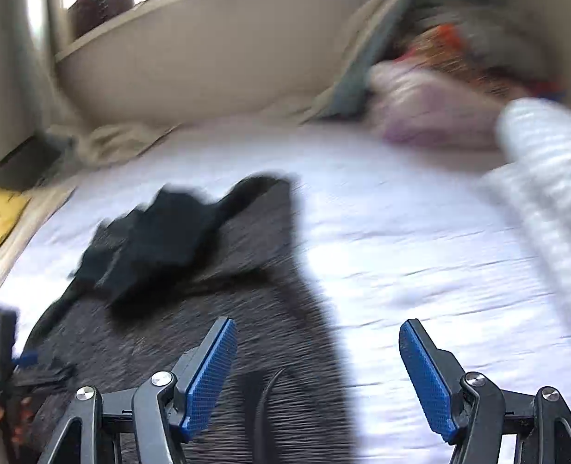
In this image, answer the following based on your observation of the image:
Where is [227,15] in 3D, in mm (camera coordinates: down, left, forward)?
(-712, 208, 727)

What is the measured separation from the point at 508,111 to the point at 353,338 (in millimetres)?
434

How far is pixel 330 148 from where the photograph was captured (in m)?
0.65

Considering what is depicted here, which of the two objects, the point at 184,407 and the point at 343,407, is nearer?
the point at 184,407

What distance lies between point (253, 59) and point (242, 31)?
111mm

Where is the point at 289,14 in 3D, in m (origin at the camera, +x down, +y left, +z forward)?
(-0.706, 0.007, 0.729)

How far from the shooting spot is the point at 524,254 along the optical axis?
31.1cm

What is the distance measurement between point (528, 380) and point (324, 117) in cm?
78.9

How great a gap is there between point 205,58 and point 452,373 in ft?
3.43

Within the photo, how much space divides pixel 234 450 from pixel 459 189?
0.53 m

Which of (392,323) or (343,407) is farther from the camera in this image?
(392,323)

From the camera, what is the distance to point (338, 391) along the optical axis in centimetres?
23.1

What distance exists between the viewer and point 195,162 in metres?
0.72

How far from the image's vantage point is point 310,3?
702 millimetres

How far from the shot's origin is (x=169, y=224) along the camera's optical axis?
1.484ft

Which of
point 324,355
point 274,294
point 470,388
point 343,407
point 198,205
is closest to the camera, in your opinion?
point 470,388

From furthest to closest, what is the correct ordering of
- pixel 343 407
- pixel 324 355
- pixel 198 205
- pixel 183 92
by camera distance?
pixel 183 92 > pixel 198 205 > pixel 324 355 > pixel 343 407

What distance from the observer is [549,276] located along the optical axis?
0.24 metres

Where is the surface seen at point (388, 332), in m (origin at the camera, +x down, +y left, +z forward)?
(0.107, -0.109, 0.278)

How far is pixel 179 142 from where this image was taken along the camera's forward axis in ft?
2.81

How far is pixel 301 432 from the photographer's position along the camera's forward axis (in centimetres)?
20.6

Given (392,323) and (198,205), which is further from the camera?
(198,205)

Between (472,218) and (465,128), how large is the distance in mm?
268
